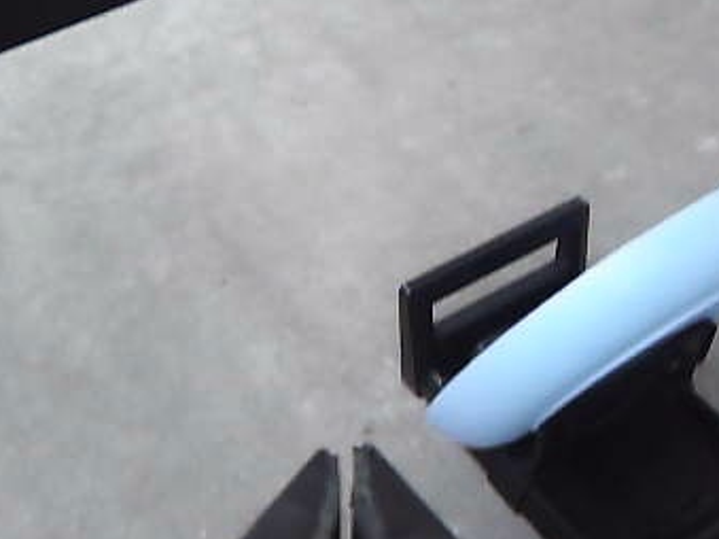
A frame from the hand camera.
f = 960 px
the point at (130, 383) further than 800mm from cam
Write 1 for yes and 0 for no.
0
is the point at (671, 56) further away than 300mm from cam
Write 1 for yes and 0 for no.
1
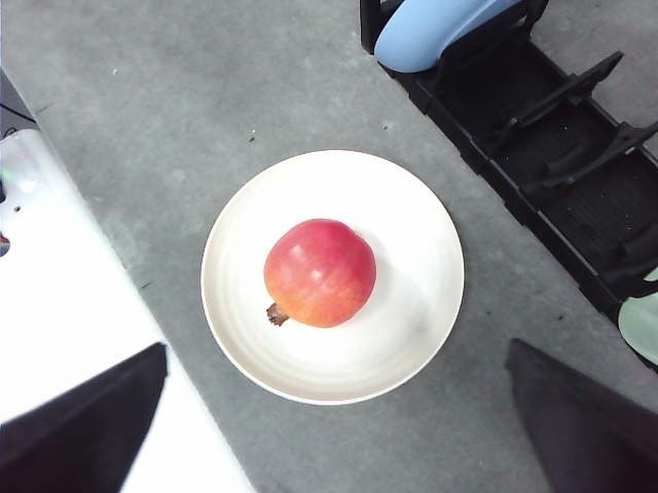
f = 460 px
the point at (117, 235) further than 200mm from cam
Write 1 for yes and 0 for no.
1
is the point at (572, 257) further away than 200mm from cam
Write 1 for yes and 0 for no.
1
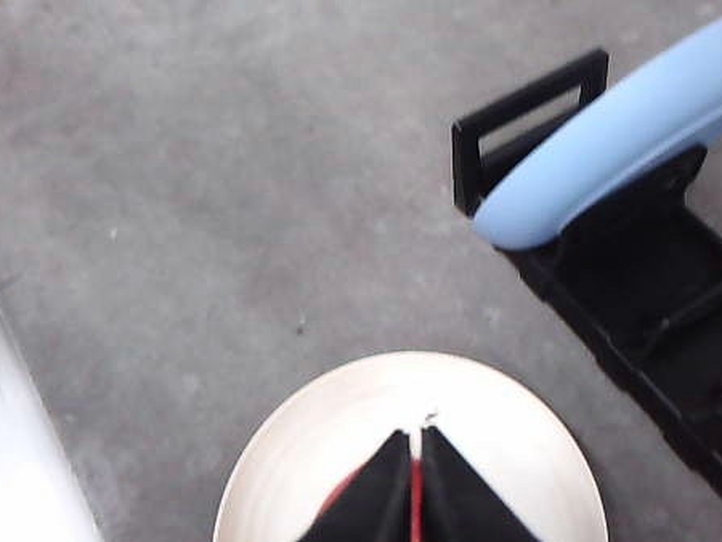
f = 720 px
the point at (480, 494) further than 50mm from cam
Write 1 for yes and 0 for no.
1
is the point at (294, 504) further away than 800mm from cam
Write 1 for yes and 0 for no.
0
